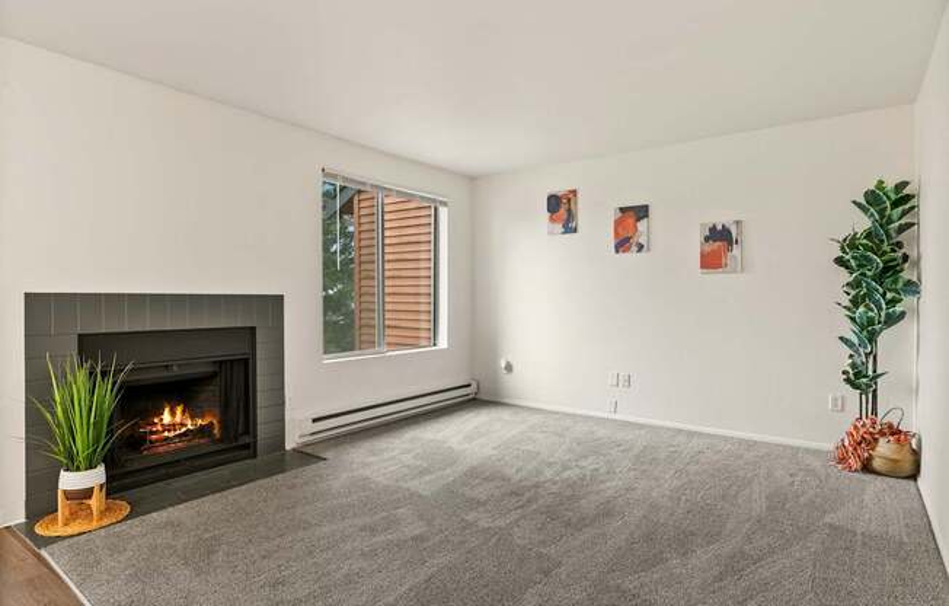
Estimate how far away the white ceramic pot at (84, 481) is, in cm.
271.9
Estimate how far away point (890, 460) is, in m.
3.361
